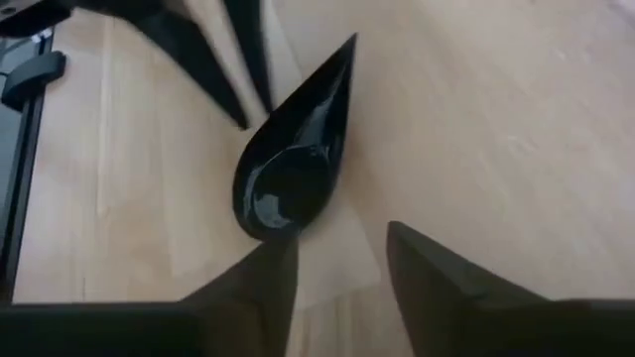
Operator: Report the depth value at the spot at pixel (570, 292). In cm, please. Just the number.
Robot: 10.3
Operator: Distance from the spot at pixel (564, 118) to the spot at pixel (570, 292) in cm? Just the number.
Robot: 6.6
Operator: What's the length of the vector from the spot at pixel (530, 263) to the spot at pixel (50, 260) in cm? Just the number.
Robot: 23.5
Operator: How much more distant from the viewpoint is the spot at pixel (403, 191) than the spot at pixel (530, 263) in cm? Just the number.
Robot: 2.4
Operator: How far apart, point to point, are the spot at pixel (59, 141) and the spot at pixel (403, 191) in cm? Just the number.
Robot: 23.6
Operator: Check which of the spot at pixel (50, 260) and the spot at pixel (564, 118) is farther from the camera.
Robot: spot at pixel (50, 260)
Operator: Please identify which of the spot at pixel (470, 115) and the spot at pixel (59, 141) is nearest the camera.
Robot: spot at pixel (470, 115)
